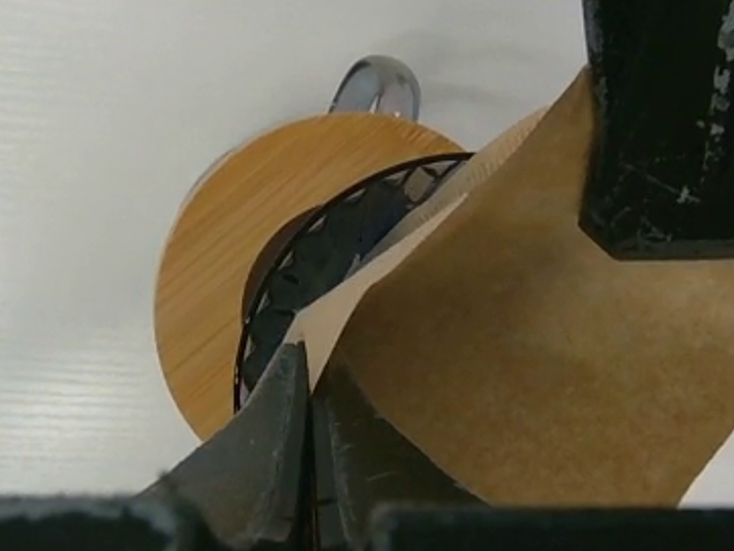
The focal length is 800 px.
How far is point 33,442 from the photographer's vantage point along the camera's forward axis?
31.7 centimetres

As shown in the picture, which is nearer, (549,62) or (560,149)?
(560,149)

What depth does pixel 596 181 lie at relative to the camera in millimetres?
149

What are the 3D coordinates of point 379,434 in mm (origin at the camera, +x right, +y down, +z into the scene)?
(1, 19, 98)

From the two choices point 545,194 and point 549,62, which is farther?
point 549,62

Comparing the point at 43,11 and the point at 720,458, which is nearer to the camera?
the point at 43,11

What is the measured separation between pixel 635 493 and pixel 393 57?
19.6cm

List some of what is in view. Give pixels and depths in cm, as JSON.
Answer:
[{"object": "grey mug handle", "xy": [373, 88], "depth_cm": 30.0}]

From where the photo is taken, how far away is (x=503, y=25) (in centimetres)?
35.1

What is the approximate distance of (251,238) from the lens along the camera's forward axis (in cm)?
22.6

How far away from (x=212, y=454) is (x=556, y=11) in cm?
31.7

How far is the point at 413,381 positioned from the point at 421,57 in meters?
0.214

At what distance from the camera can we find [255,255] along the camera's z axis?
22.7 cm

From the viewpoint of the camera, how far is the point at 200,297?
226mm

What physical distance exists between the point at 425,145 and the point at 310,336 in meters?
0.111

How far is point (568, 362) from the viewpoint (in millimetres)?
167

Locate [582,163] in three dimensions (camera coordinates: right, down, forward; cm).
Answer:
(3.9, -2.1, 14.9)

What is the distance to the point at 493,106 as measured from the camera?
35.4cm
